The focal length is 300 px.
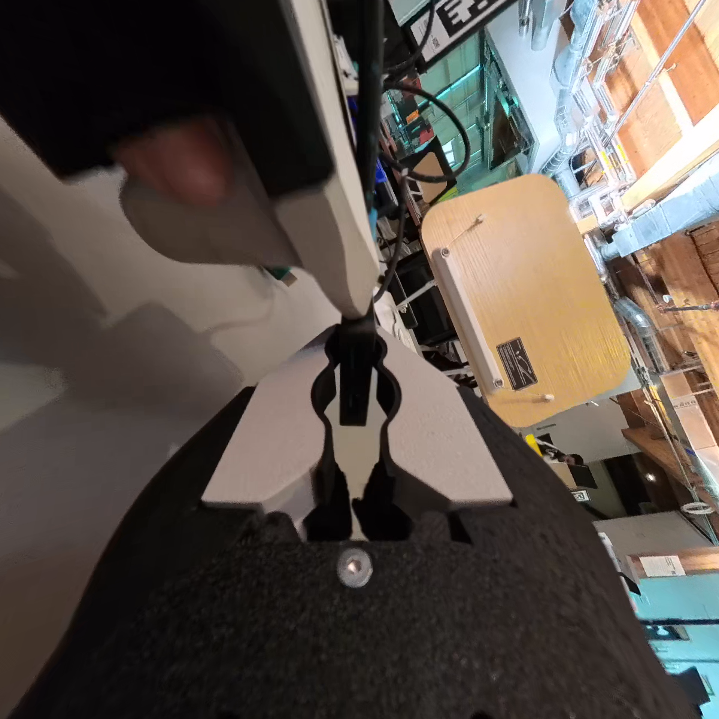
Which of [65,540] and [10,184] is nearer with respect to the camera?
[65,540]

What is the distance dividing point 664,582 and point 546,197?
270.32 inches

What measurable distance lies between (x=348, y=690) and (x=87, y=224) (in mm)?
197

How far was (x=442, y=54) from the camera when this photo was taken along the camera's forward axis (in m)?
0.726

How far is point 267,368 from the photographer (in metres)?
0.218

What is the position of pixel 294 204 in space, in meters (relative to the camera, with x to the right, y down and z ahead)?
(-0.014, -0.033, 0.064)

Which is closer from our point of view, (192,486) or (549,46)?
(192,486)

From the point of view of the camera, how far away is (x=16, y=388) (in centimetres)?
10.3

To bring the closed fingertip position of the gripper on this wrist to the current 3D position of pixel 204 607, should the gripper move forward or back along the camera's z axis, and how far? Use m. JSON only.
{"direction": "back", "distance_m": 0.107}

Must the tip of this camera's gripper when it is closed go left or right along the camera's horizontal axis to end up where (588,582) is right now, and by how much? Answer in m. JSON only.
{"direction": "right", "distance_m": 0.040}

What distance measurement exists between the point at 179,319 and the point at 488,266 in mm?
409

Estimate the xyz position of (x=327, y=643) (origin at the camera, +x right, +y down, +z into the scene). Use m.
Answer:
(-0.004, 0.039, 0.042)

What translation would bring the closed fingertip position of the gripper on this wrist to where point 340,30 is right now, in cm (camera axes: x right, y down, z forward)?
(-4.0, -70.4, 50.6)

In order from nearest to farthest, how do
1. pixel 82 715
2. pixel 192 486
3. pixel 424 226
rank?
pixel 82 715
pixel 192 486
pixel 424 226

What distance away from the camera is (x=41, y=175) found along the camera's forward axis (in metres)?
0.134

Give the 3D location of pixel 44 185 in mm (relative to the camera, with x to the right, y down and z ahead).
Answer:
(-140, -77, 133)

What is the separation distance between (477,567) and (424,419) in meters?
0.038

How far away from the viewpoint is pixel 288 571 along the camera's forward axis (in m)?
0.049

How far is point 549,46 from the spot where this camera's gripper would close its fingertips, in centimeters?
646.8

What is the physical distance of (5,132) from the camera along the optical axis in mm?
128

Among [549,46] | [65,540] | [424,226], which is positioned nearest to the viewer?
[65,540]

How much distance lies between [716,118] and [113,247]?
3.998 meters

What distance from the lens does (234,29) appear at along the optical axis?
0.134 ft

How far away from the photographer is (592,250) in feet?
14.597

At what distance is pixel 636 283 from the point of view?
4707 mm

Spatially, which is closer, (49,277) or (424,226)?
(49,277)
